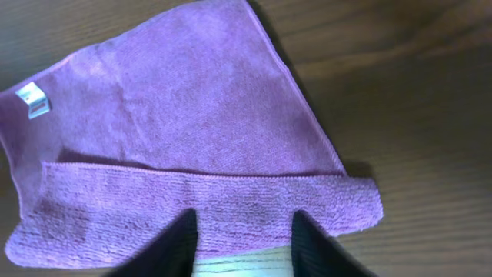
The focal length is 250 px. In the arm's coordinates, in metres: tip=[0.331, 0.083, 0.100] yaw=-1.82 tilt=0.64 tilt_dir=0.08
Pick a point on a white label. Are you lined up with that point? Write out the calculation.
White label: pixel (31, 95)
Spot straight below the gripper: (275, 204)
Offset right in the image ≈ -0.259 m
Offset up in the image ≈ 0.108 m
Image right, in the arm's axes = (cos(yaw), sin(yaw)) = (cos(-1.82), sin(-1.82)) = (-0.247, -0.969)
Image up, in the arm's axes = (-sin(yaw), cos(yaw)) = (0.969, -0.247)
Move = offset right × image right + offset up × image up = -0.259 × (-0.247, -0.969) + 0.108 × (0.969, -0.247) = (0.169, 0.224) m
New position = tip + move = (0.331, 0.083) + (0.169, 0.224) = (0.500, 0.307) m
Length of the move = √(0.169² + 0.224²) = 0.281 m
Lined up (within 0.02 m)? 0.281 ≥ 0.02, so no
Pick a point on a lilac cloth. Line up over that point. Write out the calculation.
Lilac cloth: pixel (178, 130)
Spot straight below the gripper: (275, 204)
Offset right in the image ≈ -0.085 m
Offset up in the image ≈ 0.063 m
Image right, in the arm's axes = (cos(yaw), sin(yaw)) = (cos(-1.82), sin(-1.82)) = (-0.247, -0.969)
Image up, in the arm's axes = (-sin(yaw), cos(yaw)) = (0.969, -0.247)
Move = offset right × image right + offset up × image up = -0.085 × (-0.247, -0.969) + 0.063 × (0.969, -0.247) = (0.082, 0.067) m
New position = tip + move = (0.331, 0.083) + (0.082, 0.067) = (0.413, 0.150) m
Length of the move = √(0.082² + 0.067²) = 0.106 m
Lined up to begin with (within 0.02 m)? 0.106 ≥ 0.02, so no
